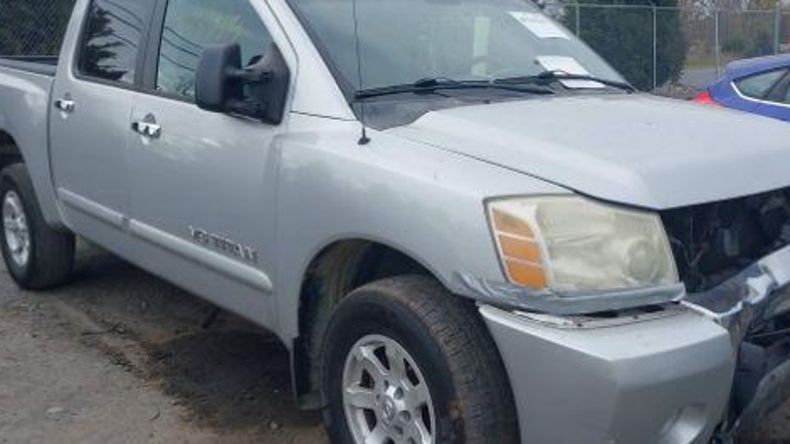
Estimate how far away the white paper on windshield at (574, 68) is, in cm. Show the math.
Edges: (535, 57), (605, 86)
Physical size ≈ 33.0 cm
Apparent size = sqrt((605 - 535)^2 + (86 - 57)^2) = 76 px
Focal length ≈ 900 px
Distance from the camera = focal length * physical size / apparent size = 900 * 33.0 / 76 = 390.8 cm
